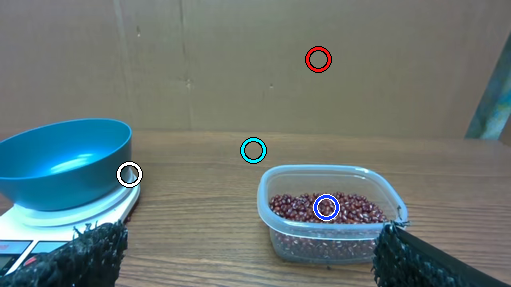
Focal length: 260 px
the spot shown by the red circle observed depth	55.5 cm
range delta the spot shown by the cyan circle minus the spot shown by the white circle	16.6 cm
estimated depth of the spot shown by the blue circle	31.7 cm
